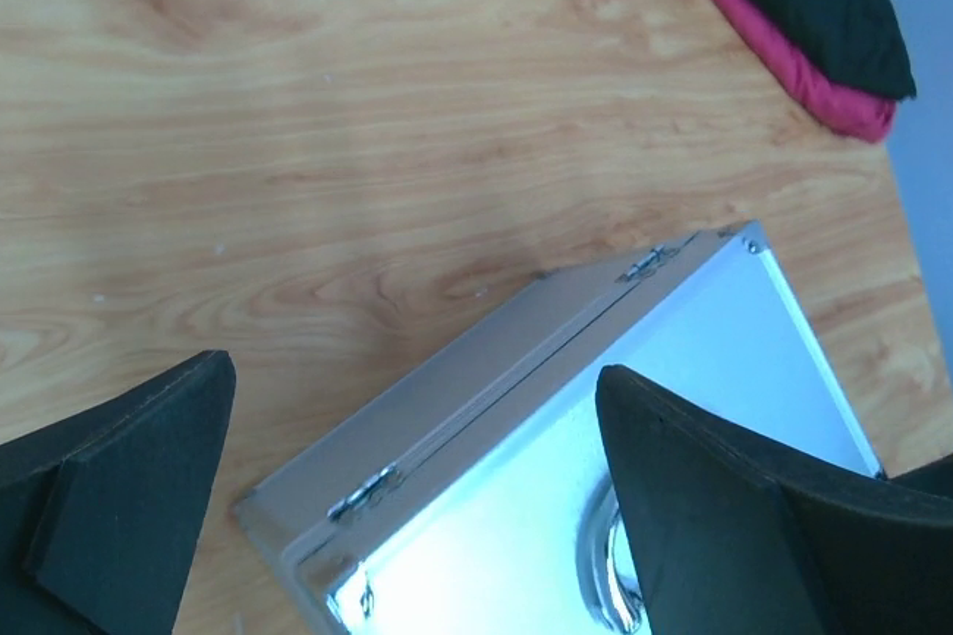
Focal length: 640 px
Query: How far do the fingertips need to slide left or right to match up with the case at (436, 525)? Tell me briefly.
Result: 0.008 m right, approximately.
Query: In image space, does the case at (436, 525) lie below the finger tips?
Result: Yes.
